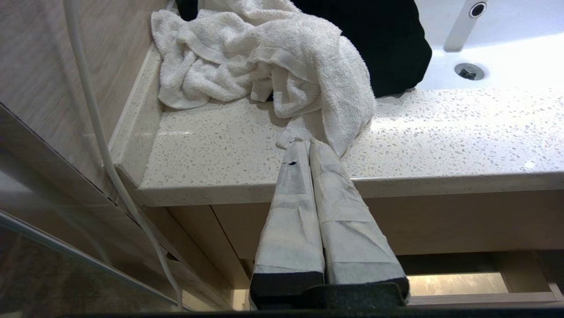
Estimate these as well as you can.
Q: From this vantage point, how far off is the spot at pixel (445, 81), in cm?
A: About 38.4cm
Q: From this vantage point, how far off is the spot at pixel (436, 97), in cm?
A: About 36.0cm
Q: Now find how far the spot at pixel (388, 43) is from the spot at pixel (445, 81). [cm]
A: About 10.4cm
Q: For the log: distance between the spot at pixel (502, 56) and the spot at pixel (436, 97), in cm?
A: About 17.2cm
